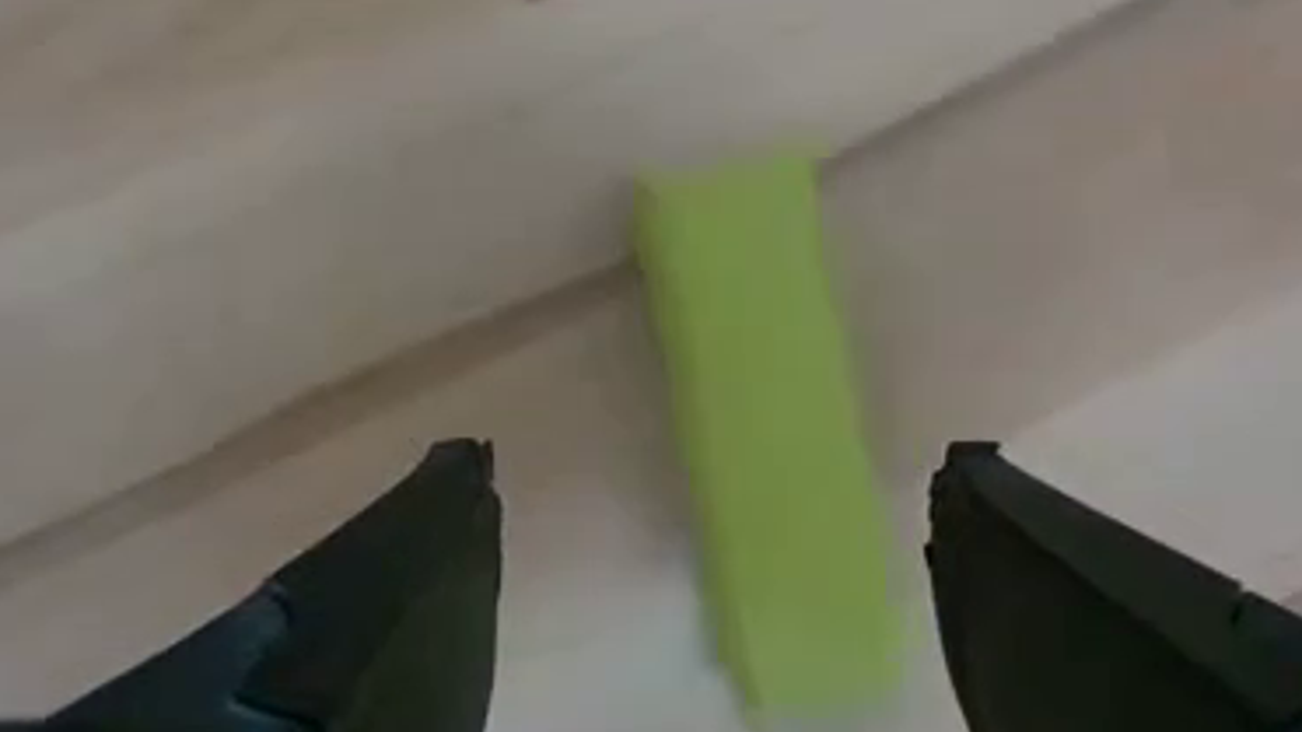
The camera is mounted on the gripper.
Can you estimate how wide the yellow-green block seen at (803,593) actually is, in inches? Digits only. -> 1
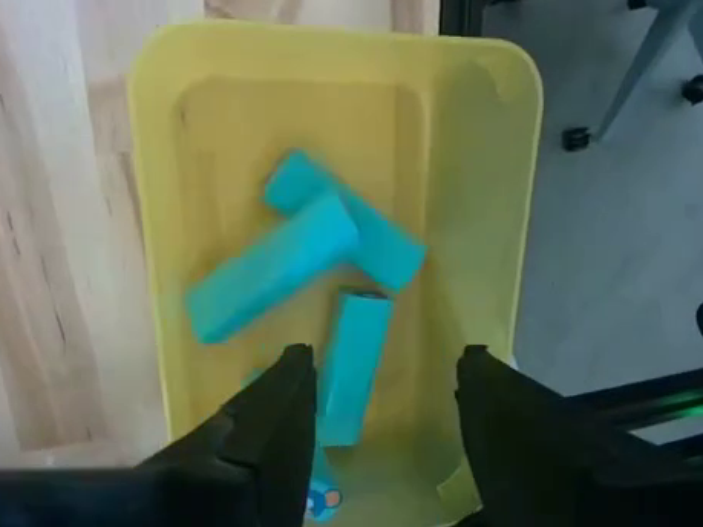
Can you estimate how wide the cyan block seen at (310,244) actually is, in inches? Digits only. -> 1
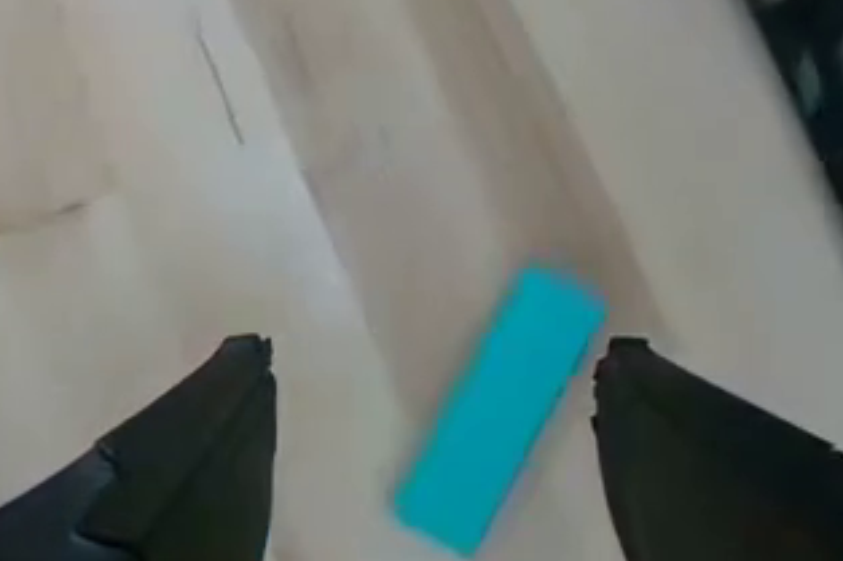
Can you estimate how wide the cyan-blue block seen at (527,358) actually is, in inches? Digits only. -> 1
